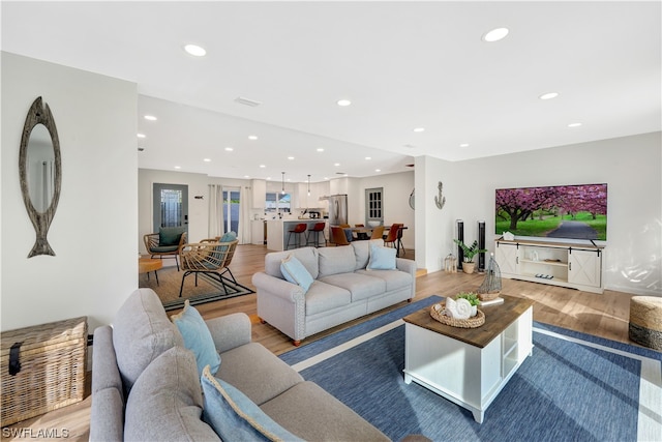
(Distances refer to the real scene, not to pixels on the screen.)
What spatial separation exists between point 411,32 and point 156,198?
865 cm

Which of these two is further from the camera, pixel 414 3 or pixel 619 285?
pixel 619 285

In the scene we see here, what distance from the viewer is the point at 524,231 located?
540 centimetres

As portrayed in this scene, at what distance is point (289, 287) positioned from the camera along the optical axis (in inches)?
109

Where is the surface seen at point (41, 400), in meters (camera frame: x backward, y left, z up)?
(-1.85, 1.93, -1.19)

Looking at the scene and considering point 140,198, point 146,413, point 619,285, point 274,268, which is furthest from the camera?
point 140,198

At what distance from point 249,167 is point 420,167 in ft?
14.9

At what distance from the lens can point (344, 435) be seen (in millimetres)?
1127

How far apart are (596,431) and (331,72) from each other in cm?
311

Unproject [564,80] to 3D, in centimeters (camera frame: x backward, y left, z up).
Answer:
(-248, -208, 126)

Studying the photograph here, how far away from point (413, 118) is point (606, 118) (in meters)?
2.46

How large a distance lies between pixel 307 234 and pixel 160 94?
672cm

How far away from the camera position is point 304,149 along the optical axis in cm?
552

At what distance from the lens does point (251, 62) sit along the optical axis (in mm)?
2213

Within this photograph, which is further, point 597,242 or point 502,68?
point 597,242

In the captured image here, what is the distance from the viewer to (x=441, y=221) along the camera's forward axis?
609cm

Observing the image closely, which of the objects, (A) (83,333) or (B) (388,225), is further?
(B) (388,225)

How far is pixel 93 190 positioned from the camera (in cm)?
232

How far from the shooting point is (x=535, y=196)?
17.2ft

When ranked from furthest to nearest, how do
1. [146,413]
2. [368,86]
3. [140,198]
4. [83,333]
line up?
[140,198], [368,86], [83,333], [146,413]

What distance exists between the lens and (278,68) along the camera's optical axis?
2303 millimetres

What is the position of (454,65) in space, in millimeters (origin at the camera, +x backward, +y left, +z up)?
(-2236, -996, 1250)

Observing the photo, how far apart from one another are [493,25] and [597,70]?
132cm
